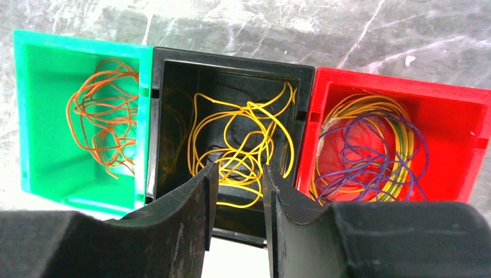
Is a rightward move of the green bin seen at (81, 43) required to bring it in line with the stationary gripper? Yes.
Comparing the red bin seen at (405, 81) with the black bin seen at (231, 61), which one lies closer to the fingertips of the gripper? The black bin.
